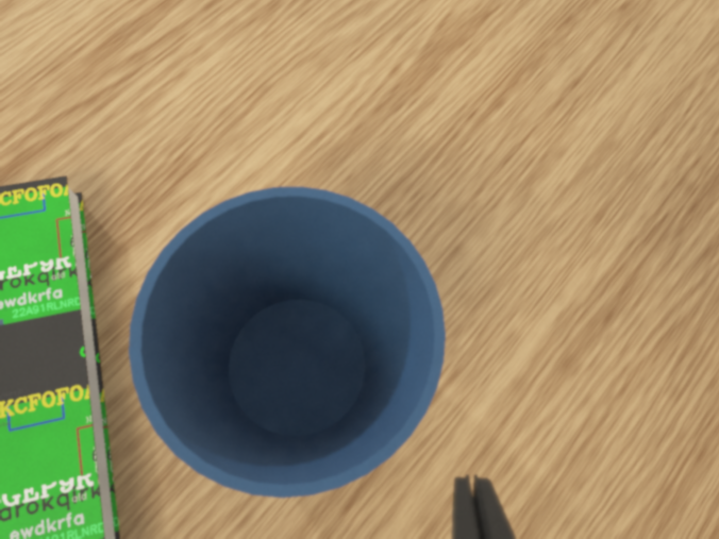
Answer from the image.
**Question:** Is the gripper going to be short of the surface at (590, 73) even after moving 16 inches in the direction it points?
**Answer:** nope

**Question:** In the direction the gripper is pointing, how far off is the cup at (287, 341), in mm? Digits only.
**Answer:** 113

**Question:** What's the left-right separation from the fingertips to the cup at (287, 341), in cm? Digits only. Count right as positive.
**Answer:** -5.7

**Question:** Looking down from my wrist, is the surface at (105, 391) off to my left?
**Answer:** yep

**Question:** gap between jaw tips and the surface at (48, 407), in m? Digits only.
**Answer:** 0.157

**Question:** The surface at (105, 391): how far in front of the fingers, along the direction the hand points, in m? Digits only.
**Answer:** 0.098

